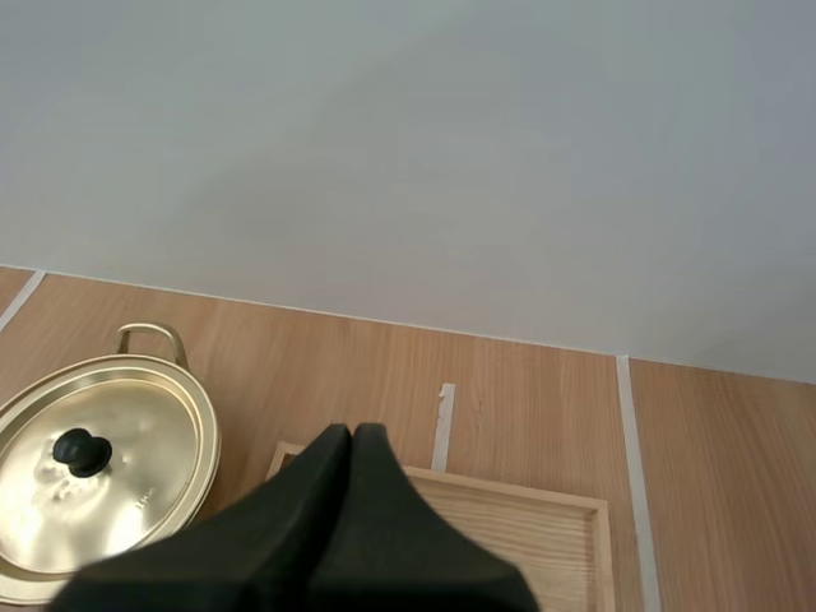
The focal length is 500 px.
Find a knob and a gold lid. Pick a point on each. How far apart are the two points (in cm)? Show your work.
Knob: pixel (86, 453), depth ≈ 31.6 cm
Gold lid: pixel (111, 443), depth ≈ 33.9 cm
Offset in the image plane ≈ 0.3 cm
Depth offset = 33.9 − 31.6 = 2.3 cm
Straight-line distance = √(offset in the image plane² + depth offset²) = √(0.3² + 2.3²) = 2.3 cm
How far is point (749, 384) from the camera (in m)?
0.46
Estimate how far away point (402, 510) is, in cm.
7.3
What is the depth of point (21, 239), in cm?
49.2
